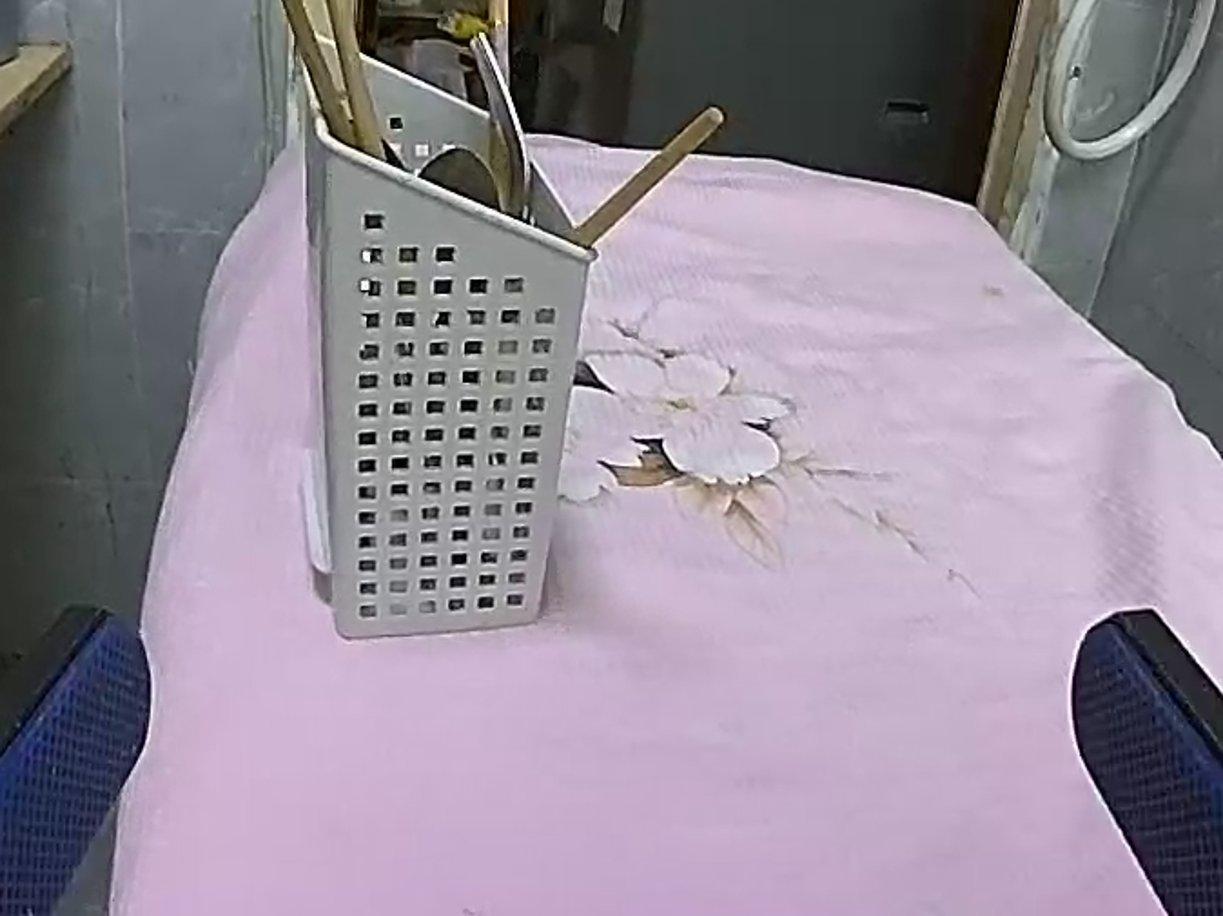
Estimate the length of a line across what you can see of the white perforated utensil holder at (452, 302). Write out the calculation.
Real size ≈ 18.2 cm
Opposite edges: (443, 93), (471, 627)
Size in the image = sqrt((471 - 443)^2 + (627 - 93)^2) = 535 px
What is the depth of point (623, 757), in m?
0.311
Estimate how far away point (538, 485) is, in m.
0.334
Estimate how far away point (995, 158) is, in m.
1.139
